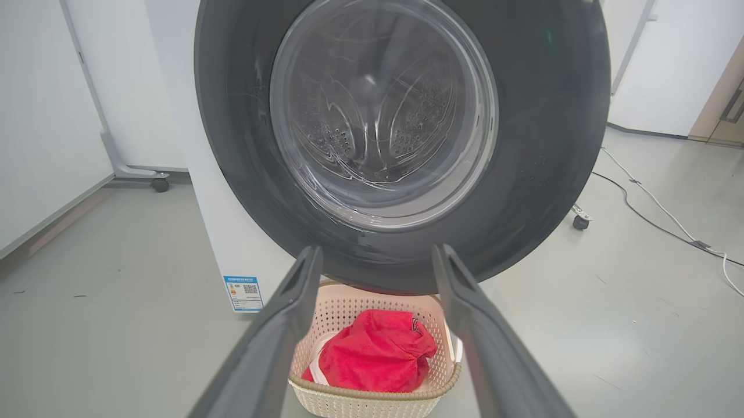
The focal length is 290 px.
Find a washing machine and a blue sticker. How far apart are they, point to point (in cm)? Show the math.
Washing machine: pixel (391, 121), depth: about 38.0 cm
Blue sticker: pixel (244, 292), depth: about 53.4 cm
Gap in the image plane: about 37.8 cm
Depth gap = 53.4 - 38.0 = 15.4 cm
Total distance = sqrt(gap in the image plane^2 + depth gap^2) = sqrt(37.8^2 + 15.4^2) = 40.8 cm
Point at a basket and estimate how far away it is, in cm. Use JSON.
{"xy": [332, 402], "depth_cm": 33.9}
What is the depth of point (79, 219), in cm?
79.3
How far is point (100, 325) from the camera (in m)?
0.539
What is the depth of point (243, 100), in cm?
32.3
